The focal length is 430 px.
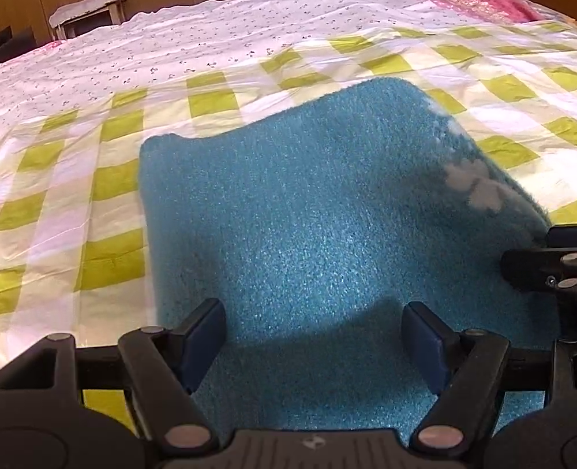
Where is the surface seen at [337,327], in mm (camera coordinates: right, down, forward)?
(19, 36, 165)

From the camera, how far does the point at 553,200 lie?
28.5 centimetres

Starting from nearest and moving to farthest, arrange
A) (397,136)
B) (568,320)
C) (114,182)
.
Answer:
(568,320)
(397,136)
(114,182)

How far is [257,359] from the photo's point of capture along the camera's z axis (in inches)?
6.18

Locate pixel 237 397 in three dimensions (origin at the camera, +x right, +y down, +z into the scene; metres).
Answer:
(-0.019, 0.059, 0.149)

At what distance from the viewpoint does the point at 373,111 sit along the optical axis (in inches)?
10.68

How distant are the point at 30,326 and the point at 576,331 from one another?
31.2 cm

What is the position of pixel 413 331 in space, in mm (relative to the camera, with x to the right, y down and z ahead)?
(38, 30, 127)

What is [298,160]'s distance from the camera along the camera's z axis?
24.7 cm

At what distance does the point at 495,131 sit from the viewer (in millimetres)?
371

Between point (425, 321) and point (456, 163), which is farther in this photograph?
point (456, 163)

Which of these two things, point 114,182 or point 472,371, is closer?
point 472,371

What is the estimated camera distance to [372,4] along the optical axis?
0.751 meters

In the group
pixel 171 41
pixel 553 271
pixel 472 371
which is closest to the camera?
pixel 472 371

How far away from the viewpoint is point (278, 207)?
21.6cm

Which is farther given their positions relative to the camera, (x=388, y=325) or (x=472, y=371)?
(x=388, y=325)

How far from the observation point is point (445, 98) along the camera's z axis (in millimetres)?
432

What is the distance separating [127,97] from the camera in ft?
1.814

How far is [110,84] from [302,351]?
624 millimetres

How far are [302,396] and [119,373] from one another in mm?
76

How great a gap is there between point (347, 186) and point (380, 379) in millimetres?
106

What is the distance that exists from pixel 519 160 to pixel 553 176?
0.114 ft

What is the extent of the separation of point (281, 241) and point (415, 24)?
643mm
